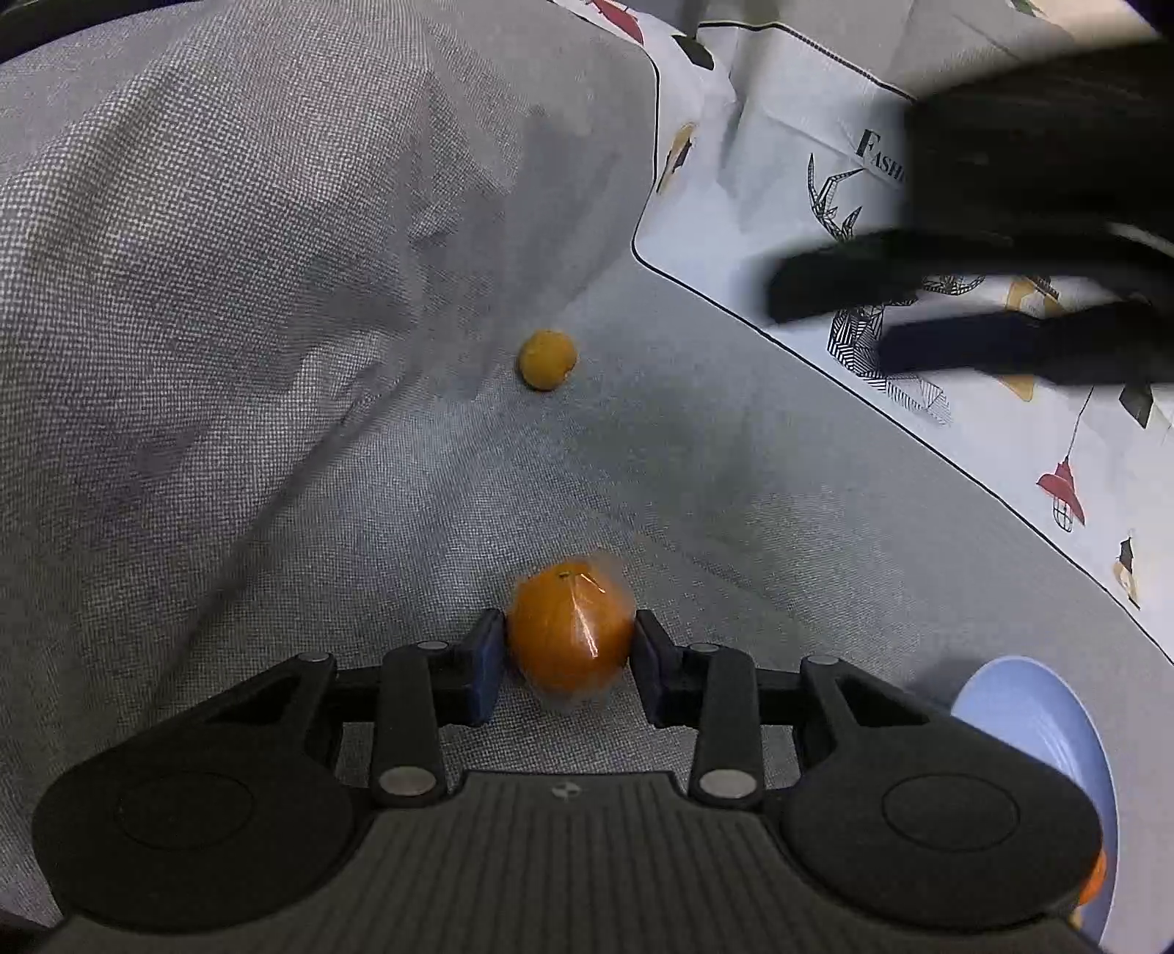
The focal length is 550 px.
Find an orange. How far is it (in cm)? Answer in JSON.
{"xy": [569, 627], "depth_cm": 13.0}
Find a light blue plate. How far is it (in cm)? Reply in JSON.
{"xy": [1017, 700], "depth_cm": 19.1}
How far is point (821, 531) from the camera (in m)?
0.24
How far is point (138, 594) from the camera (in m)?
0.09
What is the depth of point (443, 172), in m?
0.13
